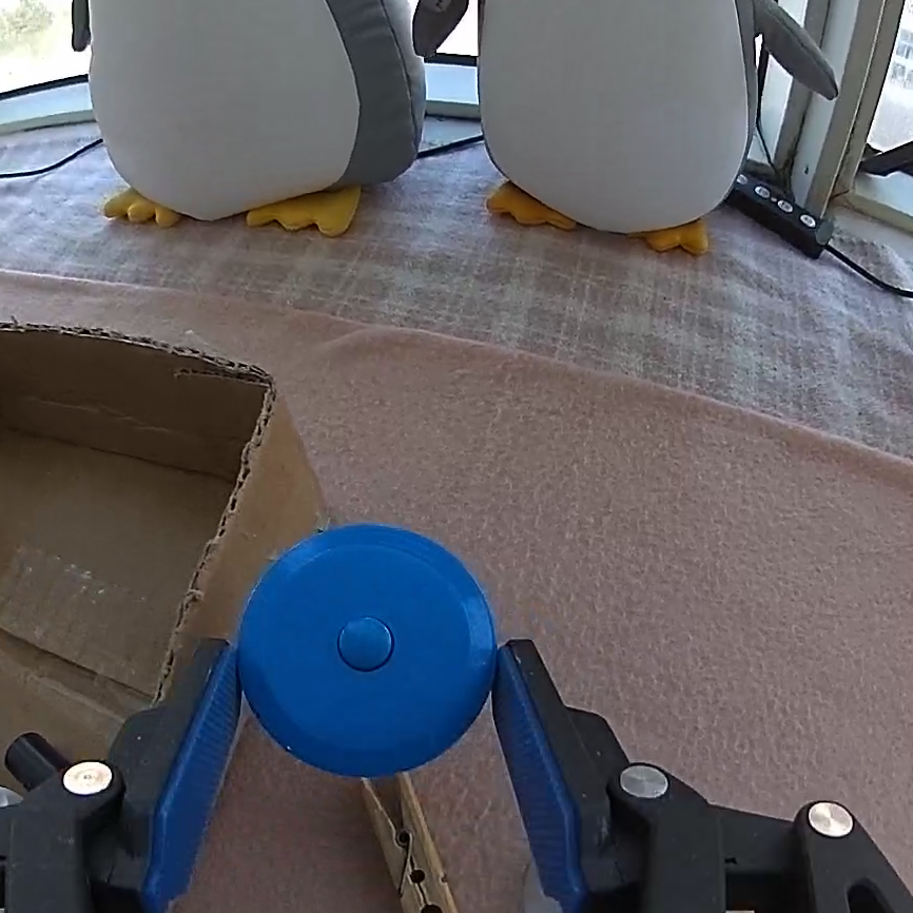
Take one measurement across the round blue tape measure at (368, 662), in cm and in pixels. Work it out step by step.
Real size ≈ 4.7 cm
Opposite edges: (348, 526), (385, 774)
Size in the image = sqrt((385 - 348)^2 + (774 - 526)^2) = 251 px
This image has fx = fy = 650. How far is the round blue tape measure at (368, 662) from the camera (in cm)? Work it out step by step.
Depth = focal length * real size / size in the image = 650 * 4.7 / 251 = 12.2 cm
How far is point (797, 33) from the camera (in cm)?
16.5
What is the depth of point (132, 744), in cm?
8.5
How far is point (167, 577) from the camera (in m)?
0.20
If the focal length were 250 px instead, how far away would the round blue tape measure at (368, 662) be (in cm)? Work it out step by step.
Depth = focal length * real size / size in the image = 250 * 4.7 / 251 = 4.7 cm
